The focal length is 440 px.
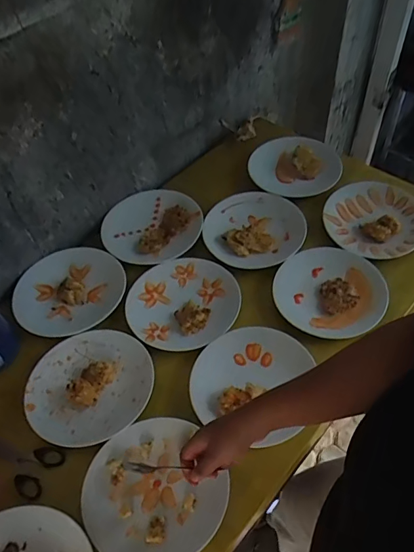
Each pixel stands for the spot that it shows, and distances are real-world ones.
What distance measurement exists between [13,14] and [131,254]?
0.41 m

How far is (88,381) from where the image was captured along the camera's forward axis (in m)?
0.73

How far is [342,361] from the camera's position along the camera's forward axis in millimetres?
484

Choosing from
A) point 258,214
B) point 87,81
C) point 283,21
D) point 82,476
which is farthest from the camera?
point 283,21

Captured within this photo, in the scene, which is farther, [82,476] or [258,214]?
[258,214]

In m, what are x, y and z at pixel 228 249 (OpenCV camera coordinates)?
(0.046, -0.050, 0.909)

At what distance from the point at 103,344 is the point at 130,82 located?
20.50 inches

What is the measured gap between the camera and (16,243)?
2.877 ft

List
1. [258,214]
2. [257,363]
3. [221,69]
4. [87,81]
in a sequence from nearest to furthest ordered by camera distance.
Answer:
[257,363], [87,81], [258,214], [221,69]

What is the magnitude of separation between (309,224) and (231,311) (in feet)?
0.90

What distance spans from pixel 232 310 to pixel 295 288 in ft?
0.43

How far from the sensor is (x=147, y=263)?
0.91 m

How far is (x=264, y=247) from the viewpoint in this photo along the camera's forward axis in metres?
0.91

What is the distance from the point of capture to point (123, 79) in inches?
36.29

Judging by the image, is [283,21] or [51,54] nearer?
[51,54]

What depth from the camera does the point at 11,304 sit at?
892mm

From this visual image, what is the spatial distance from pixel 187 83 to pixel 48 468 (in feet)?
2.79

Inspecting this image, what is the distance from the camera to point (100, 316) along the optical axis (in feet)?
2.69

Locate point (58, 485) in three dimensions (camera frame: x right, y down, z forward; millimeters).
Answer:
(-219, 311, 640)

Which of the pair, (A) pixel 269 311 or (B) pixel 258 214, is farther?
(B) pixel 258 214

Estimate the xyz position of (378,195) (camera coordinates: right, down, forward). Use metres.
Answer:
(0.384, -0.177, 0.981)

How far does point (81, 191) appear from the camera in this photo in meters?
0.96

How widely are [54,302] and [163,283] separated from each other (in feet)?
0.69
